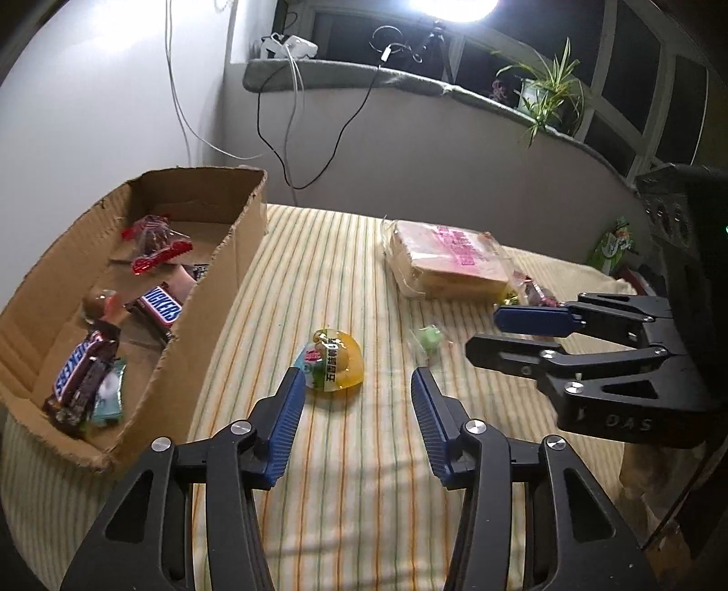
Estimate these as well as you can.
Estimate how far from the lens the spot at pixel x=251, y=230 is. Use cm. 20.2 cm
From where this photo was taken, how far away is the spot at pixel x=214, y=358? Use cm. 16.0 cm
Which sits further from the lens, the spot at pixel x=171, y=422 or the spot at pixel x=205, y=114? The spot at pixel x=205, y=114
camera to the spot at pixel x=179, y=187 longer than camera to the spot at pixel x=339, y=438? Return a boolean. True
